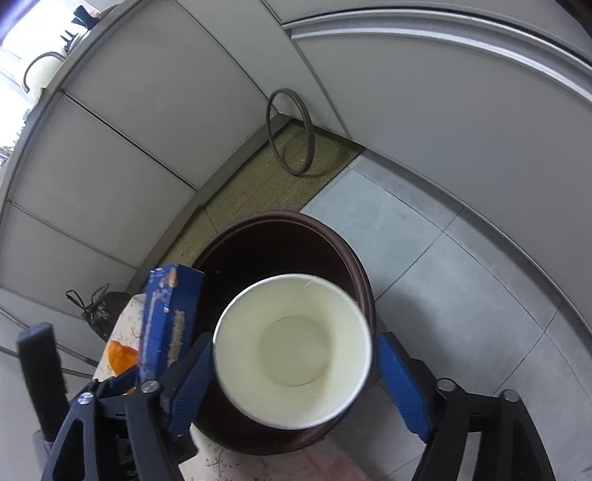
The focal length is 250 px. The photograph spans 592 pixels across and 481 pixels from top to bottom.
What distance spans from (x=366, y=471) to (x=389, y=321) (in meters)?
0.303

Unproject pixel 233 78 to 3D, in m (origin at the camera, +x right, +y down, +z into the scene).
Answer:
(-0.200, -0.528, 0.662)

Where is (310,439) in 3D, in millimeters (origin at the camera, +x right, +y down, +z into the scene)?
(11, 153, 147)

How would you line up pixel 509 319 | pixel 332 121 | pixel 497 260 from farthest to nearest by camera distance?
pixel 332 121
pixel 497 260
pixel 509 319

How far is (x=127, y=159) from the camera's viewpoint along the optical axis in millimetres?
626

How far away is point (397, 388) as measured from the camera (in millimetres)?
77

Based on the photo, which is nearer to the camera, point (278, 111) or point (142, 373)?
point (142, 373)

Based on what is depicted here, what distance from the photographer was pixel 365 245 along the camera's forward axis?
51.8 cm

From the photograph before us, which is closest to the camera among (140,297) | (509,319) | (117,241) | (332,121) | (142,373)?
(142,373)

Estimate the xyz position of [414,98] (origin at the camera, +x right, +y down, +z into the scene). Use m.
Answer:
(0.157, -0.197, 0.270)

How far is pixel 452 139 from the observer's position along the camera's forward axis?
270 mm

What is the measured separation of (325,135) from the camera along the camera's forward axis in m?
0.755

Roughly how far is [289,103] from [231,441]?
777 mm

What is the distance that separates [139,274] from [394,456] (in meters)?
1.037

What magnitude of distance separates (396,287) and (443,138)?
0.931 ft

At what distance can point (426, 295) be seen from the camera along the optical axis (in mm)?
407

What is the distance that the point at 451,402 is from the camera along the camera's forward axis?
0.055 m

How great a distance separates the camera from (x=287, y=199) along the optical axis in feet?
2.299

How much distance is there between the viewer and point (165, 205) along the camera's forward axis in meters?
0.796

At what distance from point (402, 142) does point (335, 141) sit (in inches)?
14.10

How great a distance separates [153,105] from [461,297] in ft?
2.993

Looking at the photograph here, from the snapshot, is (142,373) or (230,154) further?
(230,154)

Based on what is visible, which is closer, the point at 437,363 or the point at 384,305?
the point at 437,363
